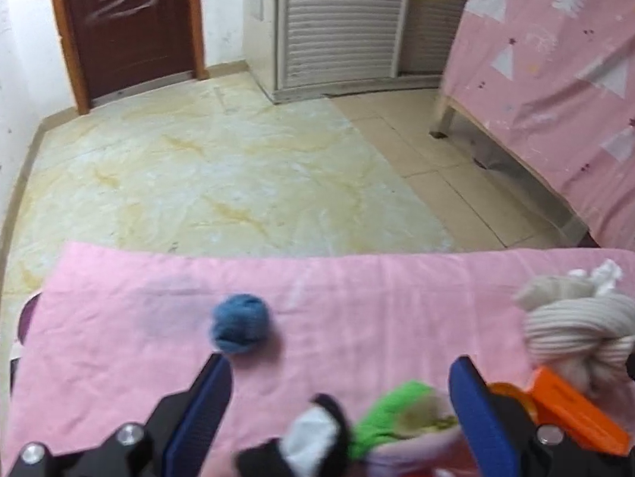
Starting above the green-and-pink sock located at x=399, y=415, does the gripper need to move right in the image to reach the blue cloth ball?
1) yes
2) no
2
If this photo were rotated 180 degrees, which side of the green-and-pink sock located at x=399, y=415 would the blue cloth ball be on: right or left?
1) right
2) left
1
